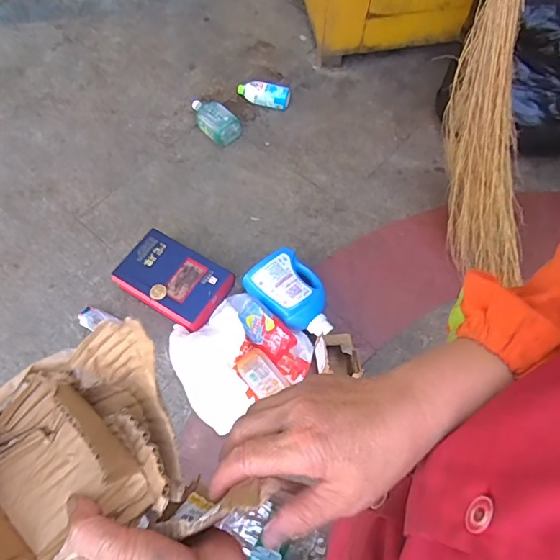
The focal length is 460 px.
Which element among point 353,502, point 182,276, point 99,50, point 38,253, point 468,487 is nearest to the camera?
point 468,487

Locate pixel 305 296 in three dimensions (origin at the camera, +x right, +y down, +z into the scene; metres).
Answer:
(0.070, 0.047, 1.282)

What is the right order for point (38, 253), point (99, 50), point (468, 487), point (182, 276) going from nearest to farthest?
point (468, 487), point (182, 276), point (38, 253), point (99, 50)

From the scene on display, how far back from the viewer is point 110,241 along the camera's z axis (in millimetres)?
1427

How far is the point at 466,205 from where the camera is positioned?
1.32 m

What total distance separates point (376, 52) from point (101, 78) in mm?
1074

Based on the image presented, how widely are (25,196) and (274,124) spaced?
0.90m

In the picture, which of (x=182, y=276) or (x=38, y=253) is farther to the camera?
(x=38, y=253)

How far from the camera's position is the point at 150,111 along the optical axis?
1.65 m

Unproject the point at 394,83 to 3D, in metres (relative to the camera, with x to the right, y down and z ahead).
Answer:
(0.438, -0.755, 1.766)

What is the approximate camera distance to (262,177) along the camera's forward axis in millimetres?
1550

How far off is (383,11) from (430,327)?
112.4cm

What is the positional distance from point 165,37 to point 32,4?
0.67 metres

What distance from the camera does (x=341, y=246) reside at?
4.736 ft

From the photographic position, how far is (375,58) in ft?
5.88

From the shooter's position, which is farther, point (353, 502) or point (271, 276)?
point (271, 276)

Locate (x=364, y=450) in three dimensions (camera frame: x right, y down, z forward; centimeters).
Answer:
(4.8, 9.8, 26.8)

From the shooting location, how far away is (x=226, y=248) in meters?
1.41

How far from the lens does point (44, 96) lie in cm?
169.8

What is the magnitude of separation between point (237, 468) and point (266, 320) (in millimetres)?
943

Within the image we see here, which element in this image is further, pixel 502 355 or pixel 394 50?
pixel 394 50

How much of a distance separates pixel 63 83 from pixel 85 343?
1.81m

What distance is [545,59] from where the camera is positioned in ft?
4.70
